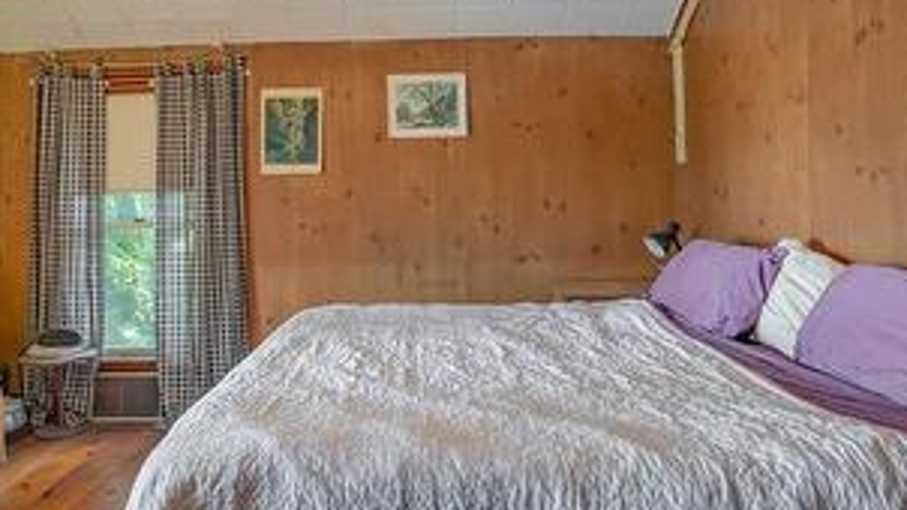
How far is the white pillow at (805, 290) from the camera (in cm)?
209.0
